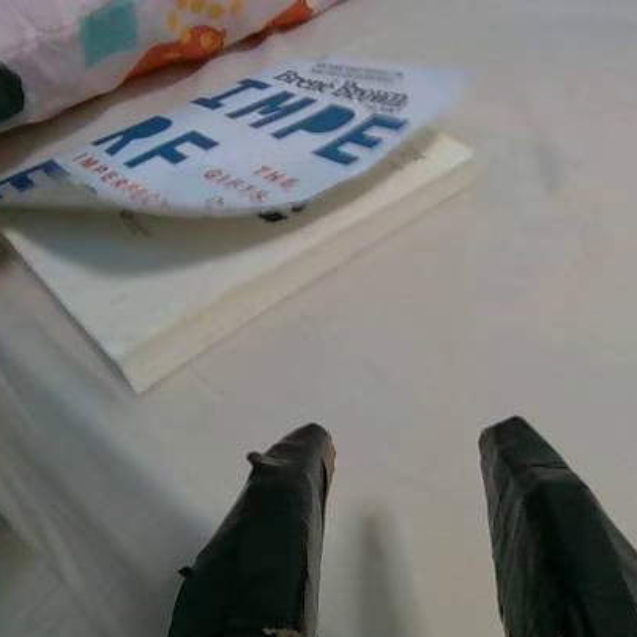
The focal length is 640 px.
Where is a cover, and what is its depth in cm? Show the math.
Location: (243, 133)
Edge pixels: (41, 207), (458, 88)
Size in pixels = sqrt((458 - 41)^2 + (207 - 88)^2) = 434 px
True size: about 18.9 cm
Distance from the camera = focal length * true size / size in pixels = 640 * 18.9 / 434 = 27.9 cm
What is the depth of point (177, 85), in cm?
35.0
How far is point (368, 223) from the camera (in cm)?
26.7
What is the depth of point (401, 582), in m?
0.171
